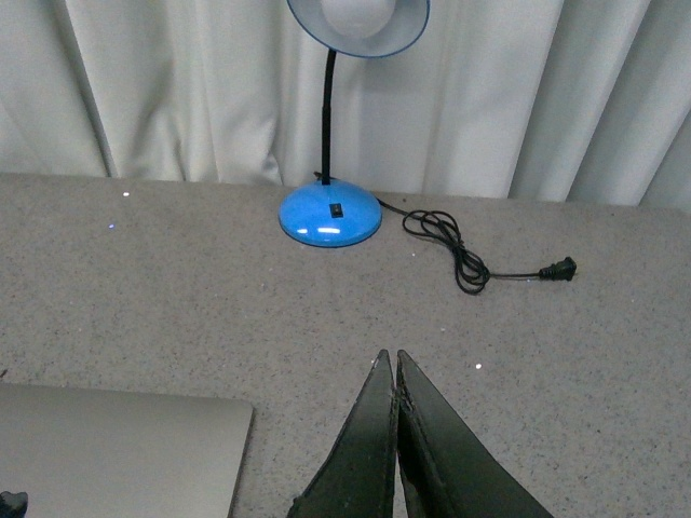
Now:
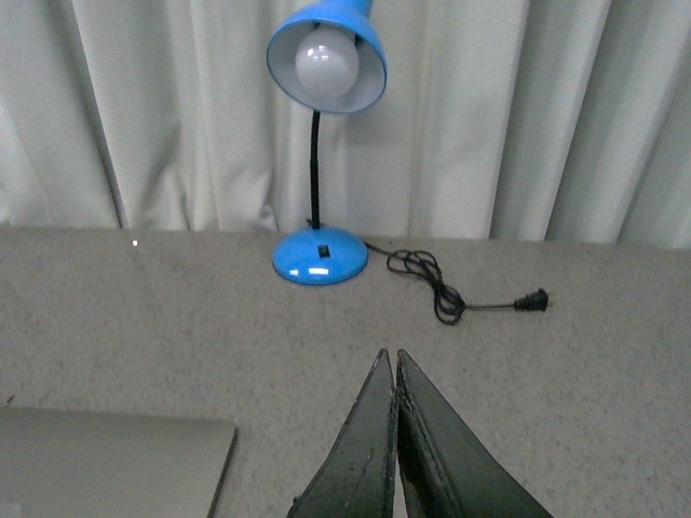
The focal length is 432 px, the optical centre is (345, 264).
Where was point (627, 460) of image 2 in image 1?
[660, 444]
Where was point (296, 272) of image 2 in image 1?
[305, 232]
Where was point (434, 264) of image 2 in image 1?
[454, 227]
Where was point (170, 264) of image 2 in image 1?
[166, 220]
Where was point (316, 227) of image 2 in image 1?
[327, 182]
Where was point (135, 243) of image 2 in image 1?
[126, 195]
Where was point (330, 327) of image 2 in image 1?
[346, 295]
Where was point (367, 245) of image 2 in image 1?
[381, 203]
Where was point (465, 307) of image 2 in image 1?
[489, 275]
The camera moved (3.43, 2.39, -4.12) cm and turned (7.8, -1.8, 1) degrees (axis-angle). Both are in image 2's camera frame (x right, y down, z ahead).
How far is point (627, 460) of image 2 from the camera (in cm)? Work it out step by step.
In image 1: (660, 444)
Lens distortion: small
Corrected for the turn = (660, 444) rotated by (-7.8, 1.8, -1) degrees = (709, 517)
Parallax in x = 709 − 627 = 82 px
Pixels from centre = 709 − 345 = 364 px
Depth = (focal length × move right − pixels from centre × move ahead) / parallax = (432 × 3.43 − 364 × (-4.12)) / 82 = (1481.76 − (-1499.68)) / 82 = 2981.44 / 82 = 36.4 cm
